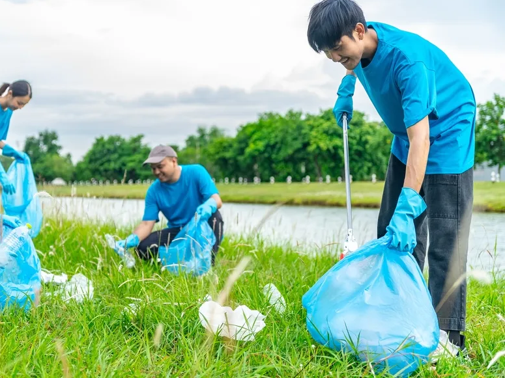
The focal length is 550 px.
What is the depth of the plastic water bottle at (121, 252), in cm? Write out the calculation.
Edges: (106, 233), (134, 266)
True span ≈ 28.9 cm
Span in pixels = √((134 - 106)² + (266 - 233)²) = 43 px
Distance = focal length × true span / span in pixels = 550 × 28.9 / 43 = 369.7 cm
